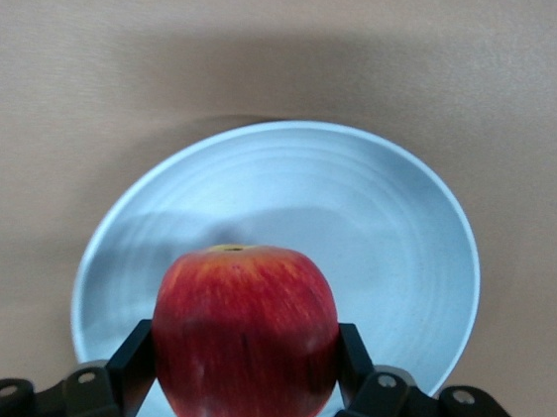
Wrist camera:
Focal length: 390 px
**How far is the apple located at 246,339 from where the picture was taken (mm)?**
121 mm

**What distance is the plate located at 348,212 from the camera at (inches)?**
7.7 in

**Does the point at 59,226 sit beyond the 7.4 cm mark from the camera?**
yes

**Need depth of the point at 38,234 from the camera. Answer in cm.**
18.2 cm

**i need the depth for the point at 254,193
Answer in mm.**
182 mm

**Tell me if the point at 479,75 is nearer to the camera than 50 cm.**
yes

